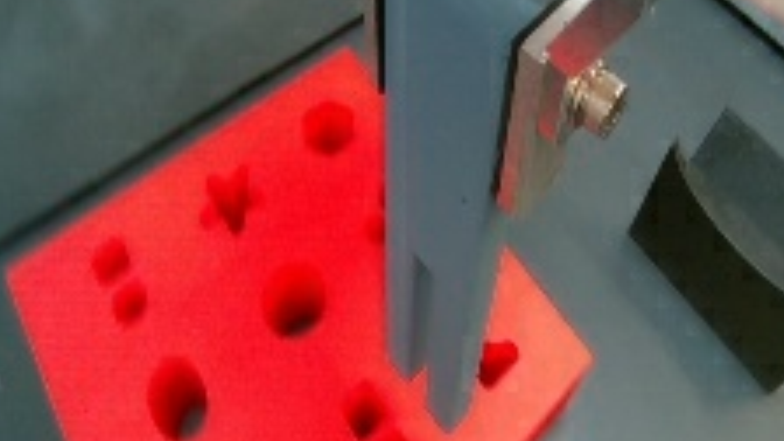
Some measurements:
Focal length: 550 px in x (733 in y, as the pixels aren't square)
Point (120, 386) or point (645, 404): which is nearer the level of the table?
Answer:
It's point (645, 404).
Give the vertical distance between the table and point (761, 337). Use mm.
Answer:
It's 24 mm up.
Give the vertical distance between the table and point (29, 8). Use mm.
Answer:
Its height is 75 mm.
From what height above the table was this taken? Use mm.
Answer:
The camera is at 313 mm.
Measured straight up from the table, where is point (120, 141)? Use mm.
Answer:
It's 15 mm up.
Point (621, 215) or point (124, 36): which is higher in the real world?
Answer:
Point (124, 36) is higher.
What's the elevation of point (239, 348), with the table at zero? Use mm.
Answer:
Its height is 48 mm.
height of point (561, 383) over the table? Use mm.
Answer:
It's 48 mm up.
